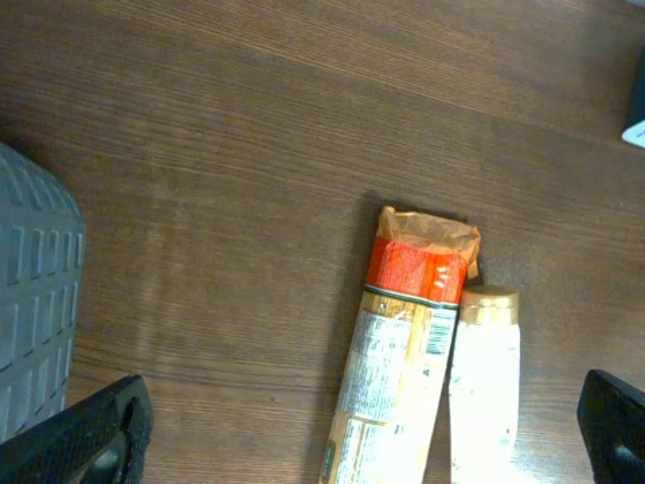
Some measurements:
**Question:** Can you see if the grey basket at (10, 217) is left of the fingertips?
a. Yes
b. No
**Answer:** a.

**Question:** Project the fingertip-to-grey basket vector onto the approach axis: how long is it?
a. 0.101m
b. 0.050m
**Answer:** a.

